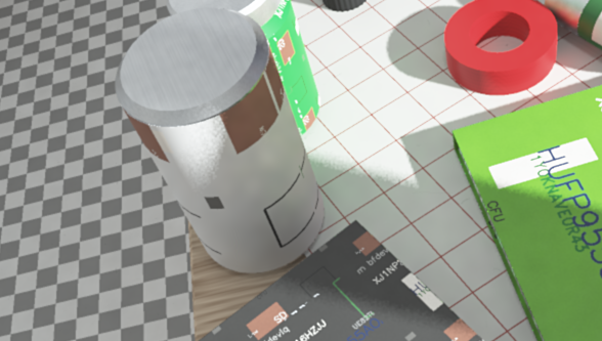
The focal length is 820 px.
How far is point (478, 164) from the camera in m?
0.40

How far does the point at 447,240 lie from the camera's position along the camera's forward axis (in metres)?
0.40

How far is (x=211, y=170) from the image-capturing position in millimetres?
339

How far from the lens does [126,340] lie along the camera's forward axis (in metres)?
1.16

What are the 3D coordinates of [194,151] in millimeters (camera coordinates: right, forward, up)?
(-43, 329, 8)

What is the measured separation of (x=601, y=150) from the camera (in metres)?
0.39

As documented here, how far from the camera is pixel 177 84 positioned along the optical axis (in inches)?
12.80

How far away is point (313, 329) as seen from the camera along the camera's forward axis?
0.32m

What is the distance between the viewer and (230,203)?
0.36 metres

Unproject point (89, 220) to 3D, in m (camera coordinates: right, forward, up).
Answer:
(-0.341, 1.316, -0.081)

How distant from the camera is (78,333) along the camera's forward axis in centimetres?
118.9

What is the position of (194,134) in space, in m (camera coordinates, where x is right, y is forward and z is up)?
(-0.042, 0.321, 0.014)
